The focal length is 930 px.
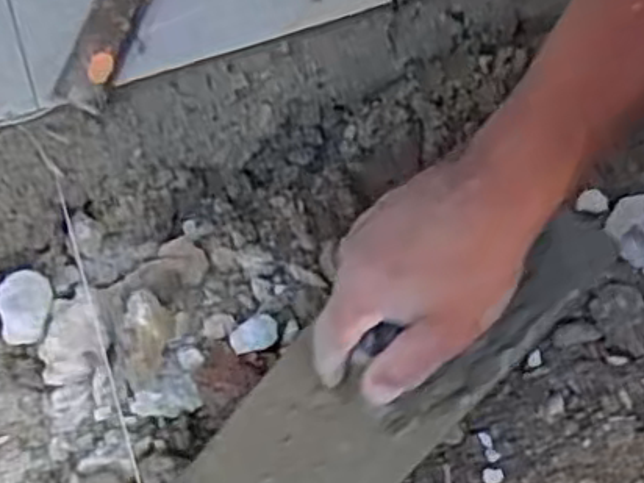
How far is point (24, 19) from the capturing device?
0.675m

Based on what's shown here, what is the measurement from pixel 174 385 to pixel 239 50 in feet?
0.765

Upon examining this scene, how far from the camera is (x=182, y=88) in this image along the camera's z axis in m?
0.638

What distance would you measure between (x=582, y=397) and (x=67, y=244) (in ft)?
1.139

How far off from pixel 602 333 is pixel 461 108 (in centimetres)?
18.5

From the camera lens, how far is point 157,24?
0.646 meters

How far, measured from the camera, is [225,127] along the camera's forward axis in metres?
0.629

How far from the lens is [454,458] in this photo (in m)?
0.553

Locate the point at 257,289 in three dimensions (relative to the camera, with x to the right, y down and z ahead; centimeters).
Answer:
(-4.3, 3.2, 61.5)

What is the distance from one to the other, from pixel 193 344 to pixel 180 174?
0.385 ft

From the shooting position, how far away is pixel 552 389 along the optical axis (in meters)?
0.551

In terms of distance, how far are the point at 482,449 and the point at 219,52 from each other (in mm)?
319

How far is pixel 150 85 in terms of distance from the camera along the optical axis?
2.101 ft

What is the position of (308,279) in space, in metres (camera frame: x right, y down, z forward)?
(-0.008, 0.025, 0.609)

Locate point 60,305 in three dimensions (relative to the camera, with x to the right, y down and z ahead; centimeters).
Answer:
(-17.1, 4.2, 61.0)

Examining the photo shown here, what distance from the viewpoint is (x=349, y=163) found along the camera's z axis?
25.51 inches

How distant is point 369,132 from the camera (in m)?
0.643
